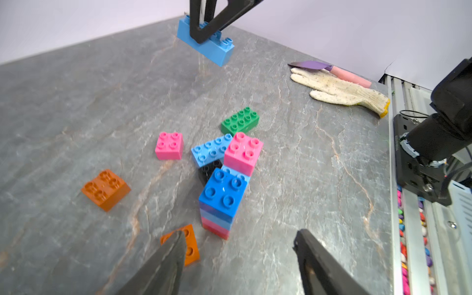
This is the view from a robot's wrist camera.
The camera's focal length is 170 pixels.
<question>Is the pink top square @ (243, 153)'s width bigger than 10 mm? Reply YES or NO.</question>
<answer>YES.</answer>
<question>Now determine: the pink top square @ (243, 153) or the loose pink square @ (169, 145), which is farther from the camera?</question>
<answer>loose pink square</answer>
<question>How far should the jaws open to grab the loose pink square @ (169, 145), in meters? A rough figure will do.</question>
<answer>0.04</answer>
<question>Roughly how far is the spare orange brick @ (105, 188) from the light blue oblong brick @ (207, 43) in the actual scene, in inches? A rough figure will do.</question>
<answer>7</answer>
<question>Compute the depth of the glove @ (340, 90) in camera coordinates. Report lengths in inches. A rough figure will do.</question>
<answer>16</answer>
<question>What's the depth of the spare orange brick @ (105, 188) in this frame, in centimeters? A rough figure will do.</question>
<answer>19</answer>
